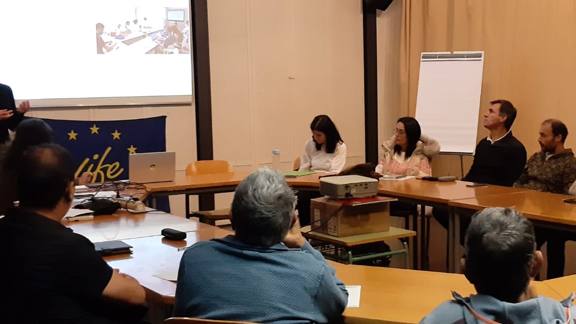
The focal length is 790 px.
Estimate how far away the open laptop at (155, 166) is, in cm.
521.1
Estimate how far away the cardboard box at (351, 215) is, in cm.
390.6
